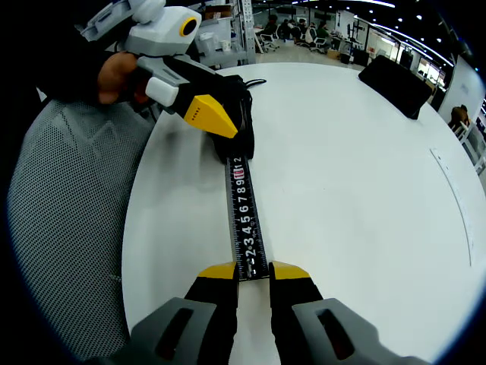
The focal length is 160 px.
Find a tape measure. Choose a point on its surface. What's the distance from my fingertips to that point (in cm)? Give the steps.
Where the fingertips would meet: pixel (254, 260), depth ≈ 12.5 cm
Tape measure: pixel (248, 250), depth ≈ 11.9 cm
Ahead = object depth − fingertip depth = 11.9 − 12.5 = -0.6 cm
Right of the fingertips ≈ -0.5 cm
Down from the fingertips ≈ -1.2 cm
Distance = √(ahead² + right² + down²) = √((-0.6)² + (-0.5)² + (-1.2)²) = 1.4 cm
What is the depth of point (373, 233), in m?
0.127
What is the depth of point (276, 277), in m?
0.083
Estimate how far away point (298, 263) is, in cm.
12.5
